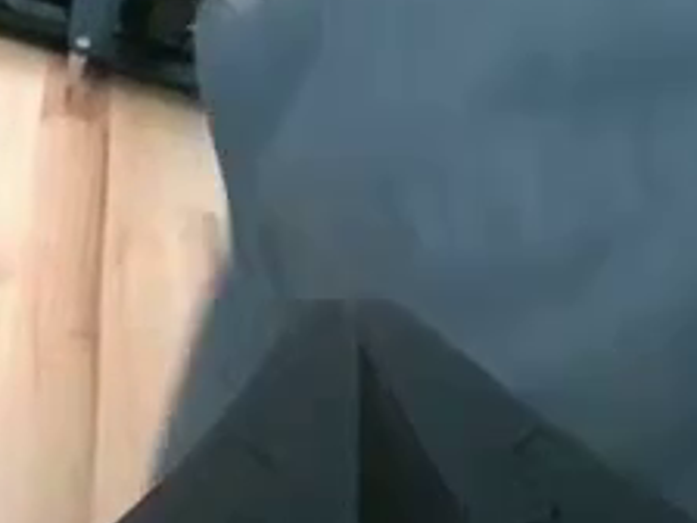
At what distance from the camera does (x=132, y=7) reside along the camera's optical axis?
703 millimetres

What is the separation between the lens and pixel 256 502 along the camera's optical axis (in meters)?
0.06

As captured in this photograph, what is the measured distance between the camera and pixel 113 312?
1.769ft

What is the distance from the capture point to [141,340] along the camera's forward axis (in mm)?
534

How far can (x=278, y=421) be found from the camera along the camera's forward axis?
76 mm

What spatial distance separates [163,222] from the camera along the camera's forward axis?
24.09 inches

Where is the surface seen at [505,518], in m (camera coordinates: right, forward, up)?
(0.009, 0.065, -0.016)

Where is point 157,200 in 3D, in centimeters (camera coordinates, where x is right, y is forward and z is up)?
(-12.1, 62.4, 3.8)

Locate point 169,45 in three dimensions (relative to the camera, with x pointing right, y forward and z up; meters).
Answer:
(-0.130, 0.711, 0.157)

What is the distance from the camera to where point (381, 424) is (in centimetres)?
8.5

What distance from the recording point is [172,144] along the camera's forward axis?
0.68 meters

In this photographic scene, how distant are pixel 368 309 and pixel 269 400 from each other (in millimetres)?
25

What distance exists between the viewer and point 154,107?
0.70 meters

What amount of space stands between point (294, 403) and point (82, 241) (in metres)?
0.51

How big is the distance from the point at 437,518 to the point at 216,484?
1.7 centimetres
